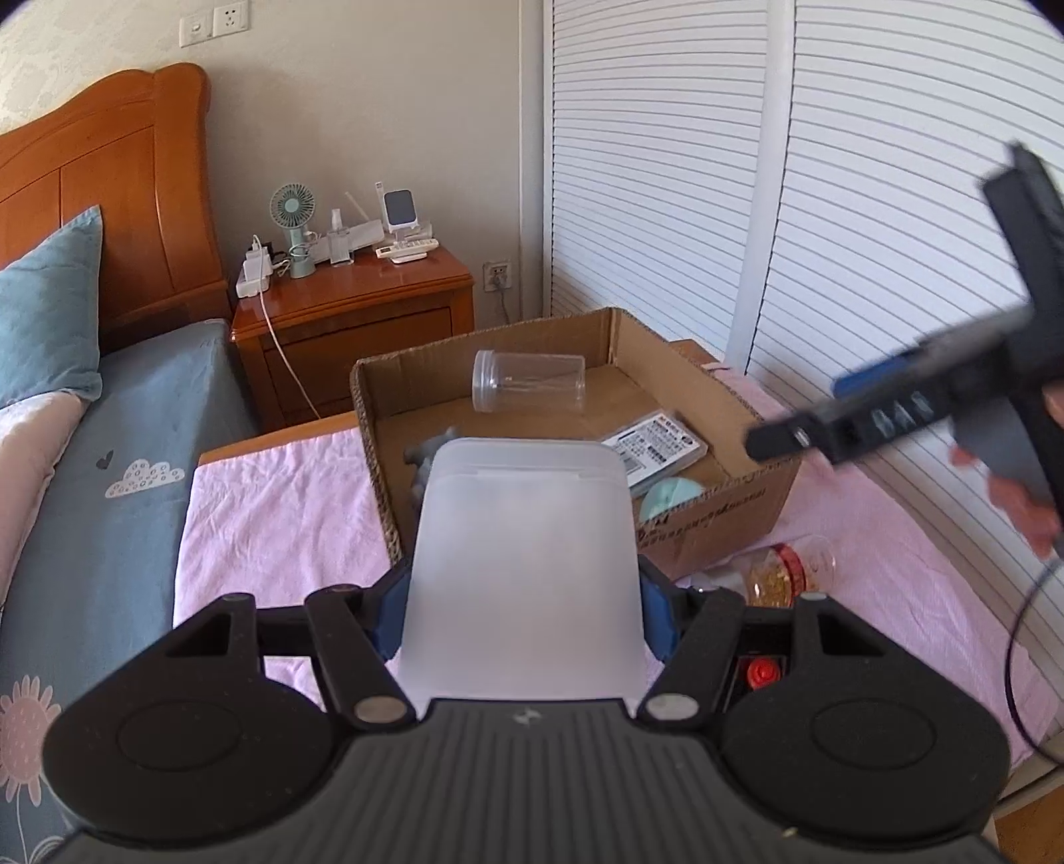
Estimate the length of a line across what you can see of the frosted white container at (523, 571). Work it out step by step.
Physical span: about 5.7 cm
Edges: (411, 578), (638, 569)
Apparent span = sqrt((638 - 411)^2 + (578 - 569)^2) = 227 px
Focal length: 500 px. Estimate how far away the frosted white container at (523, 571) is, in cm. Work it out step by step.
Distance from the camera = focal length * physical span / apparent span = 500 * 5.7 / 227 = 12.6 cm
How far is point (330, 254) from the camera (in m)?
0.994
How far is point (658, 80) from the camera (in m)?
0.694
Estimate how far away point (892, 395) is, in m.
0.122
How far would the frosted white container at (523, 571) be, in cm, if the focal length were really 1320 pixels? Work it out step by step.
Distance from the camera = focal length * physical span / apparent span = 1320 * 5.7 / 227 = 33.1 cm
